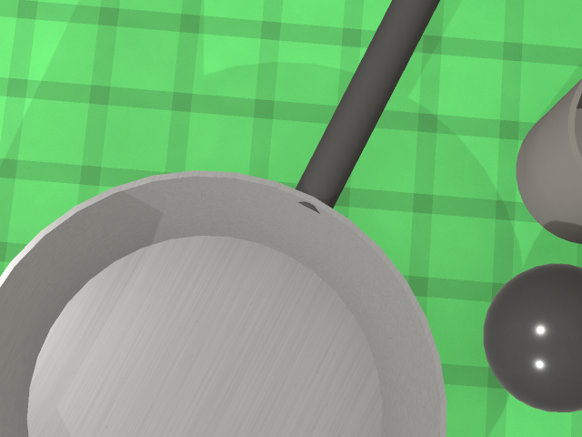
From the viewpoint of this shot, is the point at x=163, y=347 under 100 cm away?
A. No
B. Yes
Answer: B
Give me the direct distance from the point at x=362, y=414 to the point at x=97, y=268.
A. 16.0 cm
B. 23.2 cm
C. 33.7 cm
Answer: A
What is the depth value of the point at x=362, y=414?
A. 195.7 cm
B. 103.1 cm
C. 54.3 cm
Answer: C
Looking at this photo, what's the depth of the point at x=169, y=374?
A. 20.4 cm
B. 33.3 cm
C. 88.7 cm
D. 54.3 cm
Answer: D
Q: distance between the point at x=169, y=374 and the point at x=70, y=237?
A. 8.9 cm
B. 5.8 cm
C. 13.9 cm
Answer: A
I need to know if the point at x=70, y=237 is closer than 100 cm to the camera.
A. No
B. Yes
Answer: B
